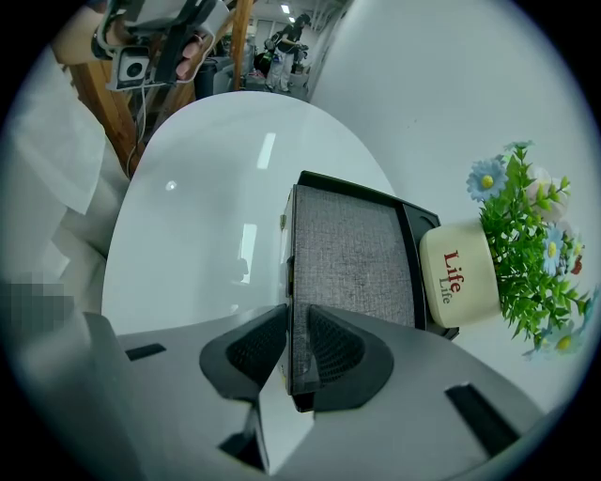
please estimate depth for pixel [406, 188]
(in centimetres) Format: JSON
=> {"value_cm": 31.5}
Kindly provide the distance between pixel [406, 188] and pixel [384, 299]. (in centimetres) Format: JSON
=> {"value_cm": 33.1}
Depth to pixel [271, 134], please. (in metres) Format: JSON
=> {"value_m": 0.270}
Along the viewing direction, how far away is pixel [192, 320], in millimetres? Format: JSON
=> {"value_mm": 127}
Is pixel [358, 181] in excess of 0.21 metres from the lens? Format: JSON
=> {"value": true}
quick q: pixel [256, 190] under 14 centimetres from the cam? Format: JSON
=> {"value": false}
